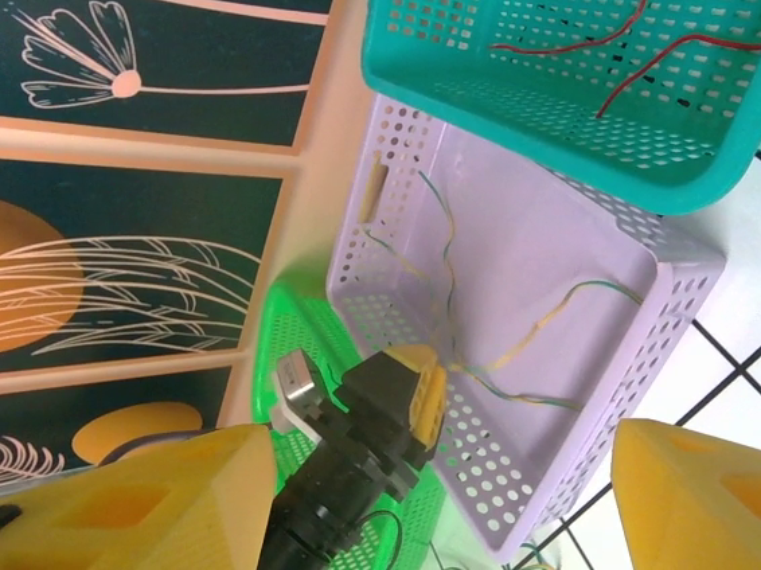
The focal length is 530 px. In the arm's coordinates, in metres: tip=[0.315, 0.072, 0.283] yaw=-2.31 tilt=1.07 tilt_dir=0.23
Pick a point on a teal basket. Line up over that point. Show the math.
Teal basket: pixel (565, 113)
Where the gripper would land: right of the image
Gap right in the image: about -0.163 m
Gap up in the image: about 0.141 m
Image right, in the arm's axes = (cos(yaw), sin(yaw)) = (cos(-2.31), sin(-2.31)) = (-0.674, -0.739)
Image up, in the arm's axes = (-sin(yaw), cos(yaw)) = (0.739, -0.674)
Move = gap right * image right + gap up * image up = -0.163 * (-0.674, -0.739) + 0.141 * (0.739, -0.674) = (0.214, 0.025) m
Goal = tip + move = (0.315, 0.072) + (0.214, 0.025) = (0.529, 0.097) m
Length of the move = sqrt(0.214^2 + 0.025^2) = 0.215 m
Lined up to begin with (within 0.02 m)? 0.215 >= 0.02, so no
